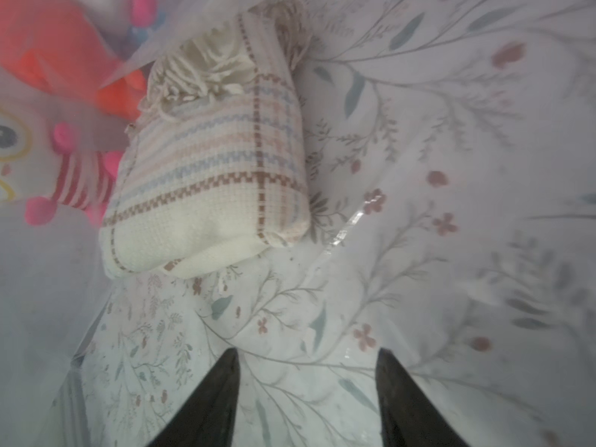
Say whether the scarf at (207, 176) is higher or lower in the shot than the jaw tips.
Higher
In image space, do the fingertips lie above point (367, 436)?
Yes
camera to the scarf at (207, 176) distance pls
Around 16.3 cm
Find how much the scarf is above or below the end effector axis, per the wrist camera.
4.0 cm up
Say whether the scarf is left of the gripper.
Yes
